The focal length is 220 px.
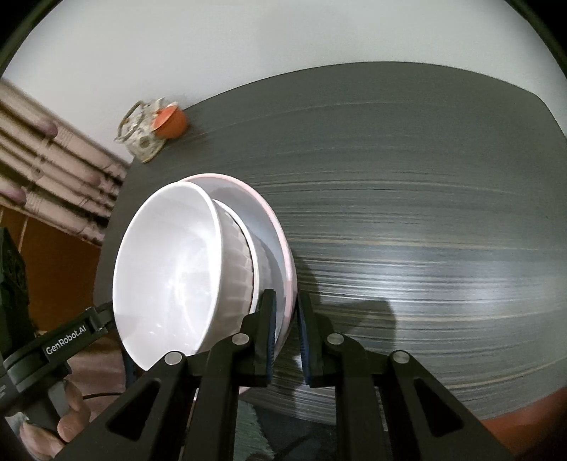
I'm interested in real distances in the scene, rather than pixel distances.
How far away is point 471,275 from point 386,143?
0.19 meters

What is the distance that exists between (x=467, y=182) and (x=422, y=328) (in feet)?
0.58

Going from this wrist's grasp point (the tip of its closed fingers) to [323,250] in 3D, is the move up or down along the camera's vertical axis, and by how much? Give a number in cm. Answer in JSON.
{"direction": "up", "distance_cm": 2.5}

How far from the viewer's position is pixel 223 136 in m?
0.37

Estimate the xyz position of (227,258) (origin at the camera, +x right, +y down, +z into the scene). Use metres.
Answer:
(-0.026, 0.008, 0.094)

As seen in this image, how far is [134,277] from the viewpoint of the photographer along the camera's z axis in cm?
13.7

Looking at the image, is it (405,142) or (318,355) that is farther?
(405,142)

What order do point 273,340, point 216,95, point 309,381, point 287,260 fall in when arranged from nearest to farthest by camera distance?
point 309,381 < point 273,340 < point 287,260 < point 216,95

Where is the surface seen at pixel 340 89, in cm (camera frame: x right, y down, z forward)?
(9.5, -25.9, 30.3)

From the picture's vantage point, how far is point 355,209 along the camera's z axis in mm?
232

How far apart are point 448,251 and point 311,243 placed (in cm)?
15.2

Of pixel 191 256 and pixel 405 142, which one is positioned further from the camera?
pixel 405 142

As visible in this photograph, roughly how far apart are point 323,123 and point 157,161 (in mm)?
402

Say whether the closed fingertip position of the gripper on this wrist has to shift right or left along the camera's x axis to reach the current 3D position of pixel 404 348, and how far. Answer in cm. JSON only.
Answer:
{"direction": "right", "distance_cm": 11.2}

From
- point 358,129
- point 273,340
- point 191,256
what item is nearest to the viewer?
point 273,340

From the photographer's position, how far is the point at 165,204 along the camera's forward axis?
0.13 meters

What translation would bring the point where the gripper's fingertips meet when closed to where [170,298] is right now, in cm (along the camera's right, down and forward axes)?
(-9.1, 0.9, 2.0)

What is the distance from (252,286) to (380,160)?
0.22 meters

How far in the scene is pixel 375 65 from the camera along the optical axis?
29.6 cm

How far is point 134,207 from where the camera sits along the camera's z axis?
42.0 centimetres

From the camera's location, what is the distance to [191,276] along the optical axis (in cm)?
14.9

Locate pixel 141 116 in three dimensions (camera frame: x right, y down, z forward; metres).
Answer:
(-0.360, -0.310, 0.393)

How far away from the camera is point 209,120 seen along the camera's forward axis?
16.21 inches

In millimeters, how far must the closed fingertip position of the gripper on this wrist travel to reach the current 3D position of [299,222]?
135

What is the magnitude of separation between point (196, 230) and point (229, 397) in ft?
0.39

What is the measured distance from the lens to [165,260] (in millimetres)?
151

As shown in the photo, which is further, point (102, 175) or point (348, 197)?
point (102, 175)
